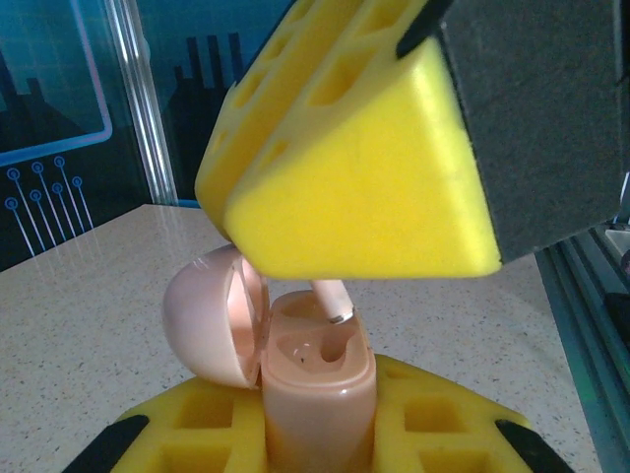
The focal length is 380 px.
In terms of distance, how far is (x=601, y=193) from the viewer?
0.062 metres

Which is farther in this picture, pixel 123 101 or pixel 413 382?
pixel 123 101

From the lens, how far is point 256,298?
0.076 meters

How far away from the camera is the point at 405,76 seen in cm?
4.3

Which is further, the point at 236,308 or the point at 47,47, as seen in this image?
the point at 47,47

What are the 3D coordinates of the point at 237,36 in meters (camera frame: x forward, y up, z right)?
(0.642, 0.335, -0.130)

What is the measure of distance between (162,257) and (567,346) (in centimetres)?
50.2

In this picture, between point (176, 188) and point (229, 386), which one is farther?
point (176, 188)

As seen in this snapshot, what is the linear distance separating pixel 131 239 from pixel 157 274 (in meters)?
0.149

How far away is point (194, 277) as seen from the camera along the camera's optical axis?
6.6cm

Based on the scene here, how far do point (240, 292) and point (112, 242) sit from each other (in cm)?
62.8

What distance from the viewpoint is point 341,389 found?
0.058 meters

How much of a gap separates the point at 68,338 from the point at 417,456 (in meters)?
0.440

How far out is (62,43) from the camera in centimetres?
60.3

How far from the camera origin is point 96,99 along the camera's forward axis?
0.668 metres

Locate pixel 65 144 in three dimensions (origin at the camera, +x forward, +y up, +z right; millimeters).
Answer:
(622, 150, -409)

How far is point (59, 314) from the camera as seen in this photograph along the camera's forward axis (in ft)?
1.423

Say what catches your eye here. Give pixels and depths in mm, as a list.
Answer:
- pink charging case (317, 394): 58 mm
